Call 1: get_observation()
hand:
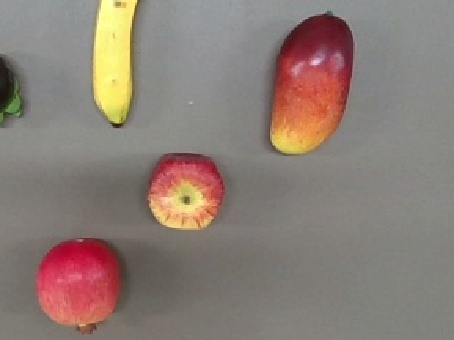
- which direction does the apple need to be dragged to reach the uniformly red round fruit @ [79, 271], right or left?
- Left.
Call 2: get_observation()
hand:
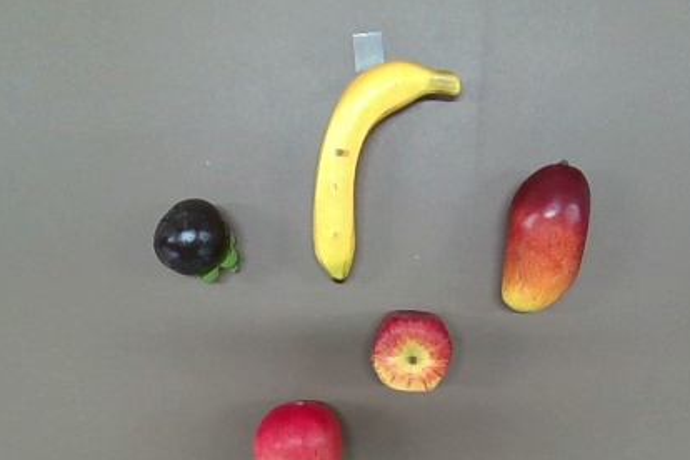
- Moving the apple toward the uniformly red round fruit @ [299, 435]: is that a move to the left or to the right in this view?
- Left.
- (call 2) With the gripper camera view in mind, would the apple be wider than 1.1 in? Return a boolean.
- True
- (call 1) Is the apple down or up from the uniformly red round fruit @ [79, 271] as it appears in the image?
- Up.
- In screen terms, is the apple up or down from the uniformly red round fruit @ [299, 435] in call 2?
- Up.
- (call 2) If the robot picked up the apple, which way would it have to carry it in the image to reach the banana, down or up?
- Up.
